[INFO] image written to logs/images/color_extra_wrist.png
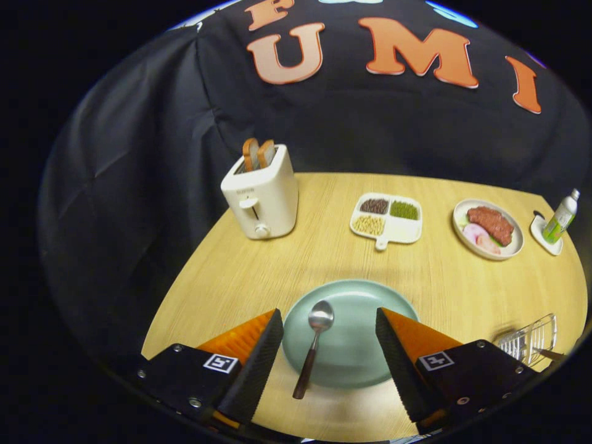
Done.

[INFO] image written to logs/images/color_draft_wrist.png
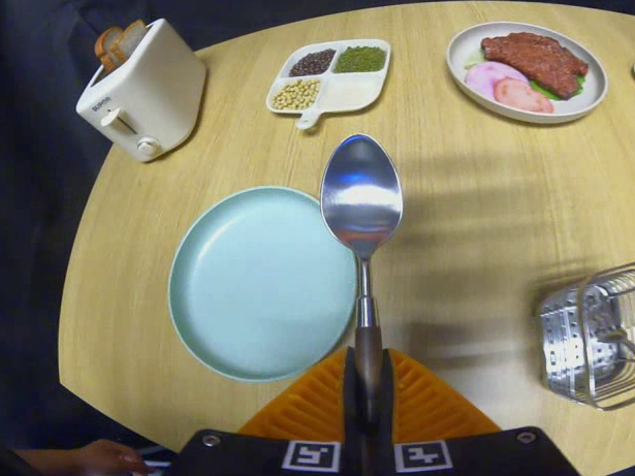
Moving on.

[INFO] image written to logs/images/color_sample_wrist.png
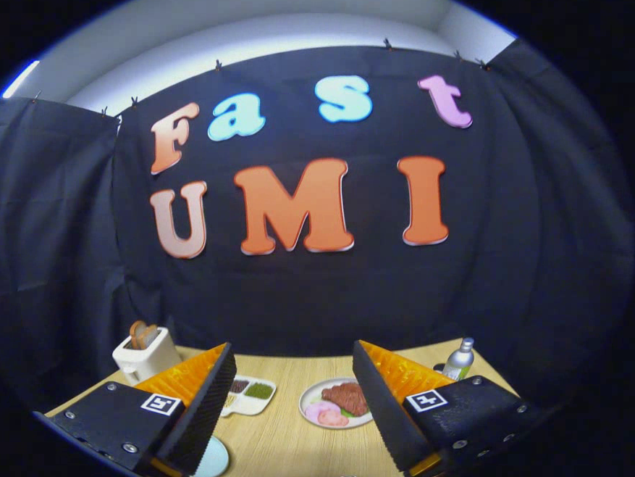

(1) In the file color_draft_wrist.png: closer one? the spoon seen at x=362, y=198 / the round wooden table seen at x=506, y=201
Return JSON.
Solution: {"estimate": "spoon"}
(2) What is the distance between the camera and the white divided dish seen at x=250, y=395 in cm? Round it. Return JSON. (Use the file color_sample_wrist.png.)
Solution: {"estimate_cm": 45}
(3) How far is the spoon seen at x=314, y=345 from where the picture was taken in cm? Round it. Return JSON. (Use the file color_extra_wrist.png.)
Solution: {"estimate_cm": 23}
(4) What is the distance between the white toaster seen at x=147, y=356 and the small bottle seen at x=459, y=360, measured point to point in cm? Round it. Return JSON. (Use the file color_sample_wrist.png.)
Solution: {"estimate_cm": 71}
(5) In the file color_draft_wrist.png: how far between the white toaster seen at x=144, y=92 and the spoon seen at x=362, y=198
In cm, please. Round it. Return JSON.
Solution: {"estimate_cm": 37}
